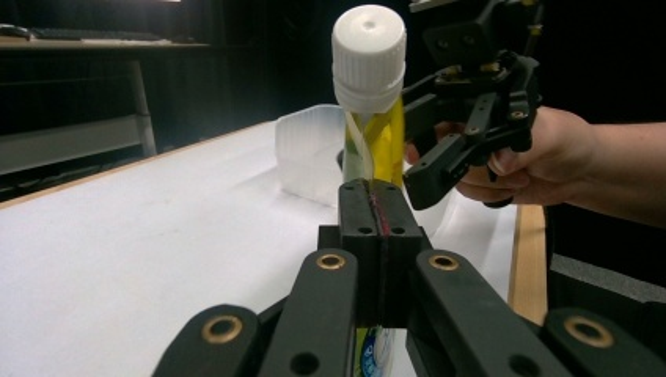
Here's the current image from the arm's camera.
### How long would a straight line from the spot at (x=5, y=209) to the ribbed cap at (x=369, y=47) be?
46.2 cm

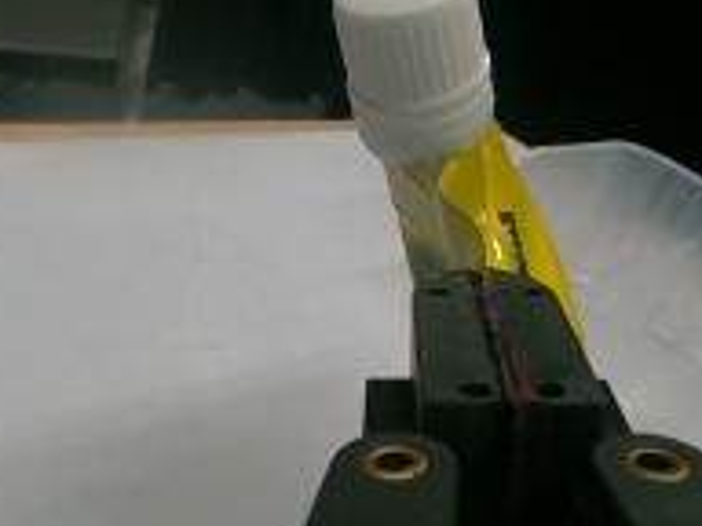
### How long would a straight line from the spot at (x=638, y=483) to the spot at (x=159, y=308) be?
29.3 cm

